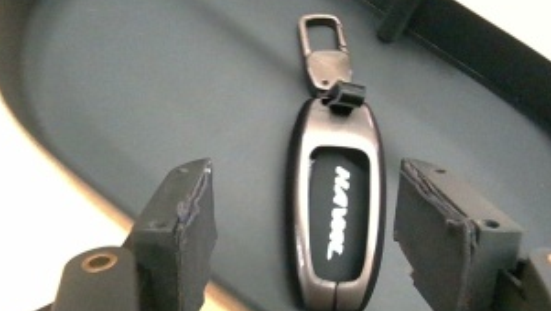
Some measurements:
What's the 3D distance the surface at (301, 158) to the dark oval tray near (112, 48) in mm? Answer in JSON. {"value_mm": 104}
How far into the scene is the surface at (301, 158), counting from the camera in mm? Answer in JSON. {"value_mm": 164}
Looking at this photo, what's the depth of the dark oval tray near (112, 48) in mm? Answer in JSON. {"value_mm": 187}
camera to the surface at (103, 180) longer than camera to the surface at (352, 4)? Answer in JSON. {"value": false}
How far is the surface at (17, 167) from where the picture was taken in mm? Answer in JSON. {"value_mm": 167}
